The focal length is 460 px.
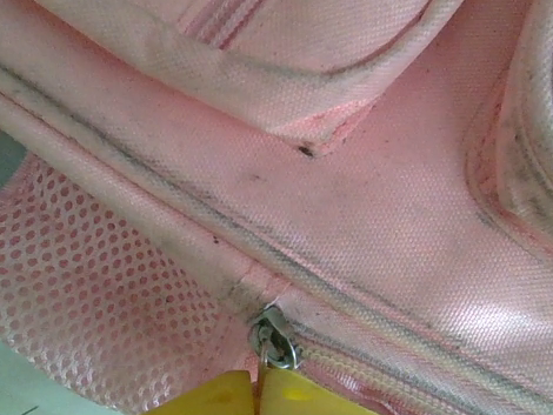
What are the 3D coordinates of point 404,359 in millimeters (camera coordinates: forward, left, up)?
(105, -29, -35)

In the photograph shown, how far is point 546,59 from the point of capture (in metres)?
0.100

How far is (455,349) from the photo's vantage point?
10.5 centimetres

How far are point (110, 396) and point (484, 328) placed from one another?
9.3cm

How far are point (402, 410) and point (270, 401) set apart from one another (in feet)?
0.156

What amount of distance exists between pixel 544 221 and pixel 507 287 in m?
0.017

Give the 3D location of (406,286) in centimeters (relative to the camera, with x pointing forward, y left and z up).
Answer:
(10.6, -3.0, -1.8)

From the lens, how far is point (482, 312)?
10.8cm

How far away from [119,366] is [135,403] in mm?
10

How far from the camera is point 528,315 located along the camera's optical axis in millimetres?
110

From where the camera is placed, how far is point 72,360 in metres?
0.115

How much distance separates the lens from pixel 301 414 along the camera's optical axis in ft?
0.238

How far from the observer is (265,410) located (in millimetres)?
73

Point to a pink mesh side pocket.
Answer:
(92, 298)

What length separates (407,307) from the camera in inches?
4.13

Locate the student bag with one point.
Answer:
[386,240]
